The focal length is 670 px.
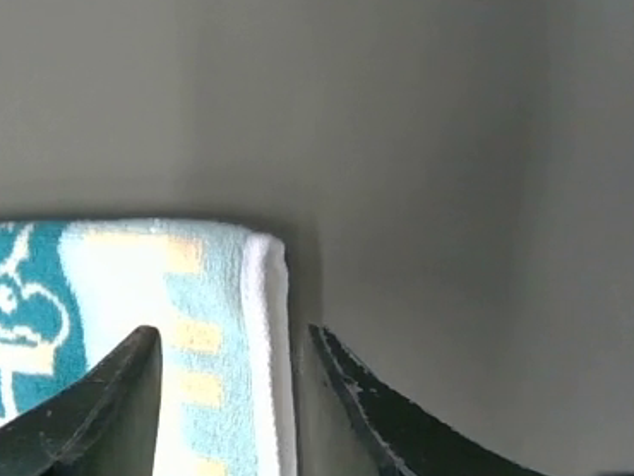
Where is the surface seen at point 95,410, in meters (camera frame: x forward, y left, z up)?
(0.092, 0.031, -0.024)

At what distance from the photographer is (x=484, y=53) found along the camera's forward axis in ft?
0.528

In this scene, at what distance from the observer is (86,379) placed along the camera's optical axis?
0.105 metres

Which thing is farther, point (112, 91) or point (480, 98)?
point (112, 91)

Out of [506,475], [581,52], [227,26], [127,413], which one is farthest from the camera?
[227,26]

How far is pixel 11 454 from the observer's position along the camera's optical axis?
2.95 inches

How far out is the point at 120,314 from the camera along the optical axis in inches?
8.13

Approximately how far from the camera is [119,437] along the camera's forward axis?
0.092 meters

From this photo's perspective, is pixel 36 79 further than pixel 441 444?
Yes

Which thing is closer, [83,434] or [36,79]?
[83,434]

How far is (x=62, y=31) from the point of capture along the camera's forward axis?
203mm

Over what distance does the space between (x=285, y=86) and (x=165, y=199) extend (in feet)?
0.164

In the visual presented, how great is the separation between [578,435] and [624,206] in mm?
56

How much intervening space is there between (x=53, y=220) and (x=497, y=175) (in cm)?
13.9

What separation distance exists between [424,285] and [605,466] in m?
0.060

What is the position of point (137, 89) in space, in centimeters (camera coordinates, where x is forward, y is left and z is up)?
(19.6, 5.3, 4.4)

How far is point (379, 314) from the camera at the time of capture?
17.9 centimetres

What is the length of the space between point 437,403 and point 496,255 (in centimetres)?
4.2

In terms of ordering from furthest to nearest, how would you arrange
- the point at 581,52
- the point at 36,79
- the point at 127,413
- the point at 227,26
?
the point at 36,79 > the point at 227,26 > the point at 581,52 > the point at 127,413

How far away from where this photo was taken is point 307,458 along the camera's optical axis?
0.193 meters

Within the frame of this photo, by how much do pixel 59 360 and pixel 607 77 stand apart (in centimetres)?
18.0

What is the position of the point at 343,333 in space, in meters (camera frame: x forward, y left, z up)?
(0.183, -0.007, -0.026)

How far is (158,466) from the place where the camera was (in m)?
0.205
